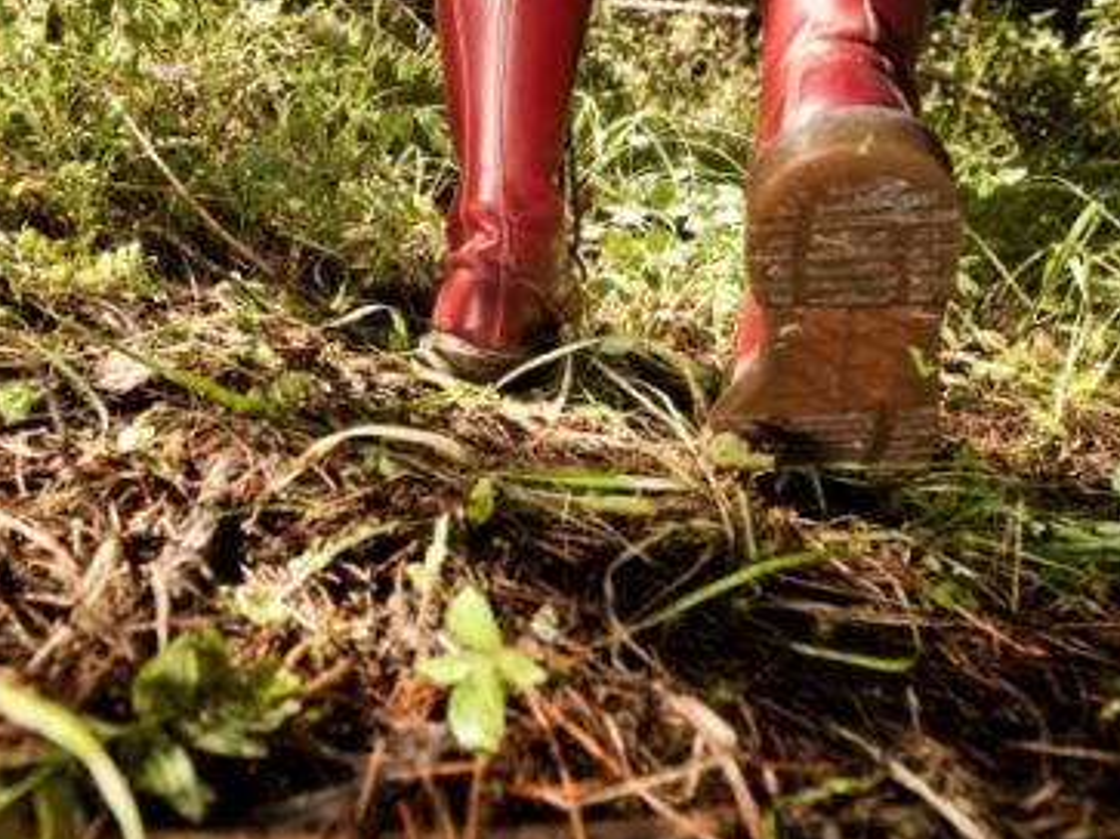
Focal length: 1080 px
Operator: How wide is the boot sole located at (846, 291) from the gripper's point of view?
Robot: roughly 10.6 centimeters
Operator: In this image, which is closer: the boot shaft located at (507, 149) or the green leafy plant located at (202, 717)?
Robot: the green leafy plant
Operator: I'm about to grab the green leafy plant located at (202, 717). How wide is it?
Robot: roughly 6.4 centimeters
Operator: How far back from the lens is the red rubber boot located at (843, 168)?
Robot: roughly 54.5 centimeters
Operator: What is the distance between the red rubber boot located at (843, 168) and the green leafy plant located at (202, 717), measured point to point?
Robot: roughly 40.0 centimeters
Operator: If I drew a straight line from the boot sole located at (846, 291) to the boot shaft located at (507, 149), how long would it be?
Robot: roughly 26.4 centimeters
